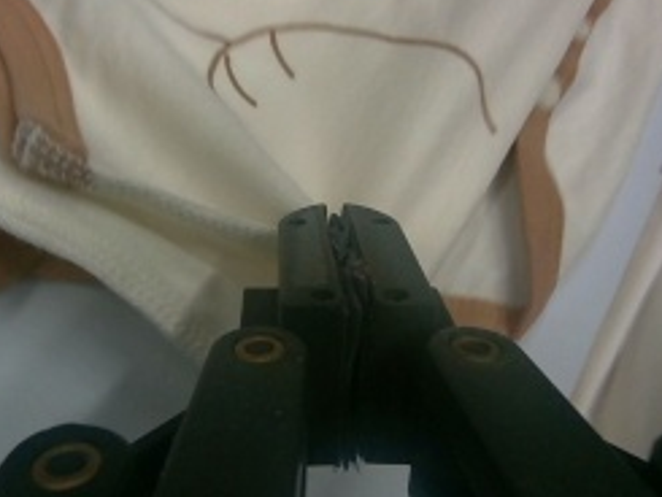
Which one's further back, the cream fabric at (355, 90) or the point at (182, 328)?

That's the cream fabric at (355, 90).

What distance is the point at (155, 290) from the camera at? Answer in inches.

About 3.7 in.

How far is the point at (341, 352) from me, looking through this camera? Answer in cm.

Its depth is about 8.0 cm.

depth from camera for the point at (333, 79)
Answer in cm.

The camera is 13.8 cm from the point at (333, 79).

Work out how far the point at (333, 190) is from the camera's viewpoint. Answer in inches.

It's about 4.8 in away.

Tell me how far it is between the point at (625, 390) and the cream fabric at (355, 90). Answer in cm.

Around 11.1 cm.

